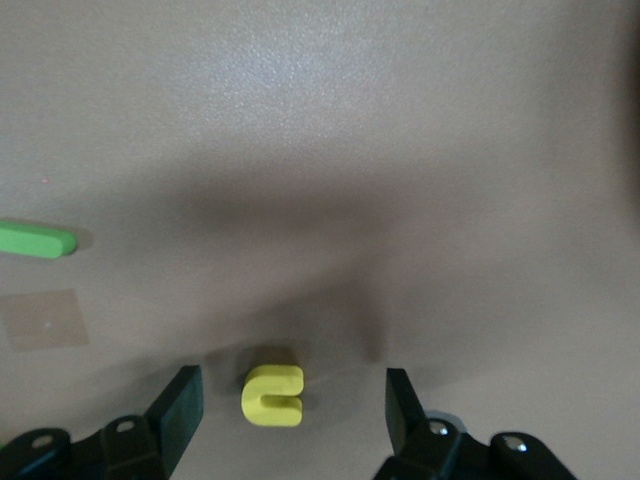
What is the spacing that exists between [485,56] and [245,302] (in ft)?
0.40

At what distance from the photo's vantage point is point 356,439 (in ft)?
0.55

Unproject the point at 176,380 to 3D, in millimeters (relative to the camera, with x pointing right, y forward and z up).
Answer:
(-53, 139, -50)

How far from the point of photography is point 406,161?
0.456 feet

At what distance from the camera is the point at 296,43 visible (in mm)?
128

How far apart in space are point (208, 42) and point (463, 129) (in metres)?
0.09

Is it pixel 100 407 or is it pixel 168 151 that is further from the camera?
pixel 100 407

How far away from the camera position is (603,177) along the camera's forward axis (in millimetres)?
143

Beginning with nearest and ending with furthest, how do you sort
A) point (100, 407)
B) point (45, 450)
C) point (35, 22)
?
point (45, 450) < point (35, 22) < point (100, 407)

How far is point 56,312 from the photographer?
14.7cm

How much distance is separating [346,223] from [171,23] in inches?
3.50

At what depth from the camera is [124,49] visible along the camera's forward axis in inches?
4.98

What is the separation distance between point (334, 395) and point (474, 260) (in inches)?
3.11

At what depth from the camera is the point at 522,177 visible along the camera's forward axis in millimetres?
142

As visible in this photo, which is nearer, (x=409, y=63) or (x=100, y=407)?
(x=409, y=63)

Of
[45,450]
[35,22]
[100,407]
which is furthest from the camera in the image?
[100,407]

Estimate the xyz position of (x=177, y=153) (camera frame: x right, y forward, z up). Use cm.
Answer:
(-5.1, 13.5, 3.1)

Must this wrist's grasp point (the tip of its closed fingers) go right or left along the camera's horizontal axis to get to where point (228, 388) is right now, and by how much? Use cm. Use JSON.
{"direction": "left", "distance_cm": 2.8}

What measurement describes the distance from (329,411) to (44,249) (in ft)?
0.41

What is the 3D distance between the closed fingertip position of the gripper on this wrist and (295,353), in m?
0.02

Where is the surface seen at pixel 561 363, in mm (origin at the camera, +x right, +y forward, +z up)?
(101, 161, -51)

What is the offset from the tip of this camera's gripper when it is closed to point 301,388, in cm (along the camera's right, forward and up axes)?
(0.3, -1.2, 0.2)

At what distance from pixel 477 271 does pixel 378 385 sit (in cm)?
6.2

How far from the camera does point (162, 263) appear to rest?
0.14 metres

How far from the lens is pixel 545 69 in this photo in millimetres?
133

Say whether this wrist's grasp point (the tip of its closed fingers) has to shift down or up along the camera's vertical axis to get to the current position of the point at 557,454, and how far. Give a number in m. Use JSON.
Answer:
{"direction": "down", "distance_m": 0.036}
